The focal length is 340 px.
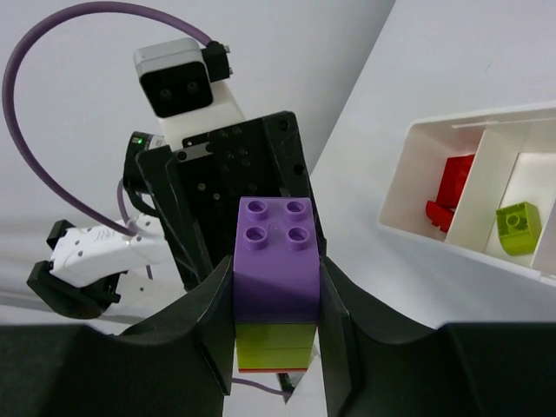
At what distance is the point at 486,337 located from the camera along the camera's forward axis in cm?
3.3

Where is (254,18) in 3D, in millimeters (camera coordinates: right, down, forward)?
(-64, -422, 738)

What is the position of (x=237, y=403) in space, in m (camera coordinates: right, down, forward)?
(-0.111, 0.455, 0.809)

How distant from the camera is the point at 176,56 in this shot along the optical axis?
20.8 centimetres

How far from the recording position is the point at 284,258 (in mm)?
124

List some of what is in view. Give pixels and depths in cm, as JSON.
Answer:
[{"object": "green brick", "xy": [519, 228], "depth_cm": 33.7}]

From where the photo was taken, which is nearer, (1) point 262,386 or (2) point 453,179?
(2) point 453,179

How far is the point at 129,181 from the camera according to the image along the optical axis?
30.2 centimetres

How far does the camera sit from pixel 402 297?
18.64 inches

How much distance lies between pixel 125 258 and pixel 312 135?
60.4cm

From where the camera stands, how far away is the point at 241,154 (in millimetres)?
231

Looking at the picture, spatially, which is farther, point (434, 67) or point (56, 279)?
point (434, 67)

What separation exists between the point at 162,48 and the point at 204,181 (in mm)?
86

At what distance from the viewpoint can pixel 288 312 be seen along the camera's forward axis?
0.387ft

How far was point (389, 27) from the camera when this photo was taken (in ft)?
2.318

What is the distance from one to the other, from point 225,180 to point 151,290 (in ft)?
1.209

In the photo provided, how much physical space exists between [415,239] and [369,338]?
327mm

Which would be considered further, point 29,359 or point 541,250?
point 541,250
